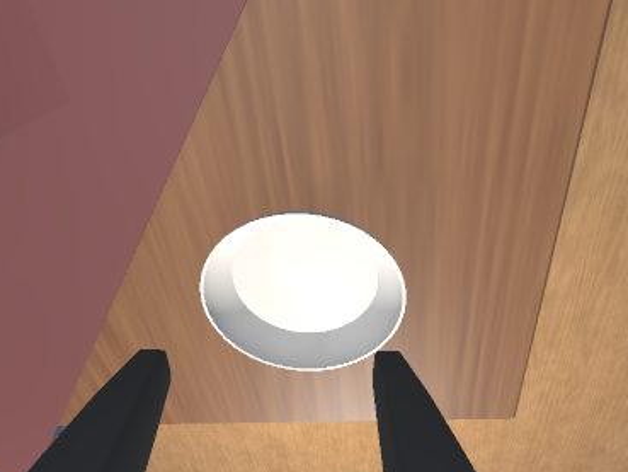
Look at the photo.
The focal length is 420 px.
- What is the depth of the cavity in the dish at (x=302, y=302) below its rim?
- Roughly 1 cm.
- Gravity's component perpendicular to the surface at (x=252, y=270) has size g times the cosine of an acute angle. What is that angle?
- Roughly 0°.
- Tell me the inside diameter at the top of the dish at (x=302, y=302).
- Roughly 7 cm.
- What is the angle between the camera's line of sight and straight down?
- Roughly 33°.
